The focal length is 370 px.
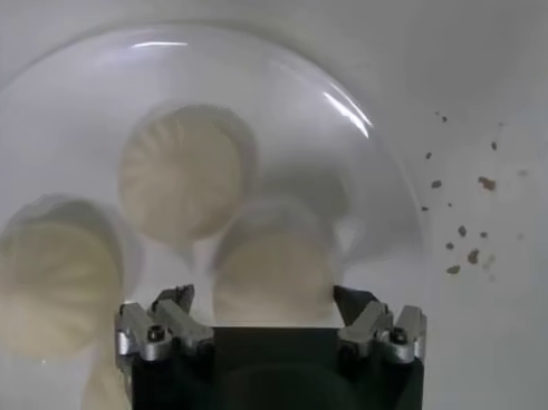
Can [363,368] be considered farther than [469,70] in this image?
No

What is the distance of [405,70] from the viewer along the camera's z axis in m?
0.281

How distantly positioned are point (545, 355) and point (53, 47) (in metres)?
0.418

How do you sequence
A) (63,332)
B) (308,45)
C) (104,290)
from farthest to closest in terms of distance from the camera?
(308,45), (104,290), (63,332)

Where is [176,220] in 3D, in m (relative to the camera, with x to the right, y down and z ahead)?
(-0.064, 0.010, 0.238)

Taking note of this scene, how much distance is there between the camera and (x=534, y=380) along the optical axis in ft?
0.937

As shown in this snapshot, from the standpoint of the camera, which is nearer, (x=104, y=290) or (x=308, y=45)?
(x=104, y=290)

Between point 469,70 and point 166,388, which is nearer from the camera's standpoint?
point 166,388

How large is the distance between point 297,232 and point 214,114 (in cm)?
9.6

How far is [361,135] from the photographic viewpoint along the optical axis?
25.2 cm

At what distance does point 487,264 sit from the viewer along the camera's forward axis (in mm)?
285

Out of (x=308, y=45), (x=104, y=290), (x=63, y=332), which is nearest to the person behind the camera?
(x=63, y=332)

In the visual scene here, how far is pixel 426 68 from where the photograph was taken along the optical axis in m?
0.284

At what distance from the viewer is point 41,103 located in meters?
0.218

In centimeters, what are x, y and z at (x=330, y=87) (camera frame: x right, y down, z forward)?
(3.7, -7.7, 24.8)

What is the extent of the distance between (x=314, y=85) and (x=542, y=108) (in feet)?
0.613

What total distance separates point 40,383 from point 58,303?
0.196 feet

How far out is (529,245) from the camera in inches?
11.46

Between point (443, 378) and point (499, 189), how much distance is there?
14.5cm

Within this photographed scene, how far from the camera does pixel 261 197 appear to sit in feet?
0.823

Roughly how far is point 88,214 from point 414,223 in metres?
0.217

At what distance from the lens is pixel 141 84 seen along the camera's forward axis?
23.3 centimetres

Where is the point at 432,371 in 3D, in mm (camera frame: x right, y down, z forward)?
(114, 121, 273)
